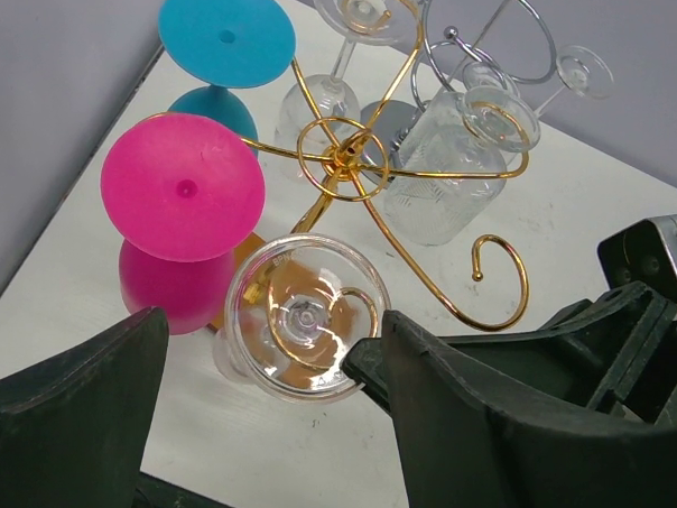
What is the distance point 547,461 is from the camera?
55 mm

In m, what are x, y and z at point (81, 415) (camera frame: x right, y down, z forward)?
(-0.048, 0.030, 0.085)

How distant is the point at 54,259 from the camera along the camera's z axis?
511 mm

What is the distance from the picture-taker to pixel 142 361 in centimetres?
12.0

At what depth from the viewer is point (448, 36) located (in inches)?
18.09

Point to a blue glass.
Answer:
(226, 34)

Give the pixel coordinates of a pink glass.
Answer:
(181, 186)

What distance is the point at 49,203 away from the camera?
531mm

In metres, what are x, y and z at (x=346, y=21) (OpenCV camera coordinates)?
(0.004, -0.142, 0.301)

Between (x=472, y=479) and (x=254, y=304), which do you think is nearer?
(x=472, y=479)

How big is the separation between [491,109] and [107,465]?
1.006 feet

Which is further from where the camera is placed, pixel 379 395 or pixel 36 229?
pixel 36 229

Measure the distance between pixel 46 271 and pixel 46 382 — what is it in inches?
19.77

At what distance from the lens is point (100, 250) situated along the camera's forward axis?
53.1 centimetres

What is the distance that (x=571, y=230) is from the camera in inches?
30.41

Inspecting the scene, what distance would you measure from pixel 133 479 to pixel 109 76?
56.4 centimetres

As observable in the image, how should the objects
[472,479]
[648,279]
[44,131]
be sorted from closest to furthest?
[472,479], [648,279], [44,131]

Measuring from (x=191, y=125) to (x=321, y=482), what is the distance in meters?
0.426

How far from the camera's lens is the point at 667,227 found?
0.748ft
